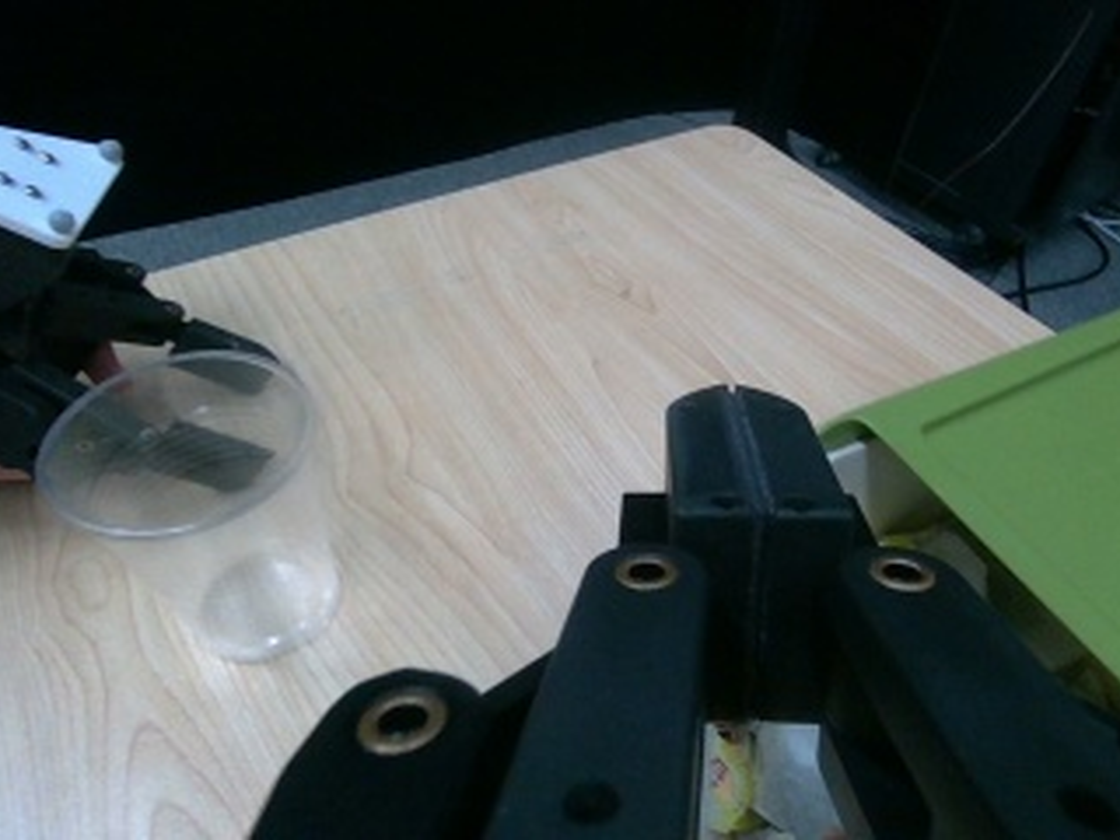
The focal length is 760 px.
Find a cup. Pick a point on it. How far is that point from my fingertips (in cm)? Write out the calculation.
Where the fingertips would meet: at (713, 463), depth: about 11.2 cm
Cup: at (176, 460), depth: about 24.4 cm
Ahead = object depth - fingertip depth = 24.4 - 11.2 = 13.2 cm
Right of the fingertips: about -16.2 cm
Down from the fingertips: about 0.7 cm
Total distance = sqrt(ahead^2 + right^2 + down^2) = sqrt(13.2^2 + (-16.2)^2 + 0.7^2) = 20.9 cm
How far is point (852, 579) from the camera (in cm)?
7.3
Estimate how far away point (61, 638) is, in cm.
26.5
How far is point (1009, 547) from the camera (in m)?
0.171
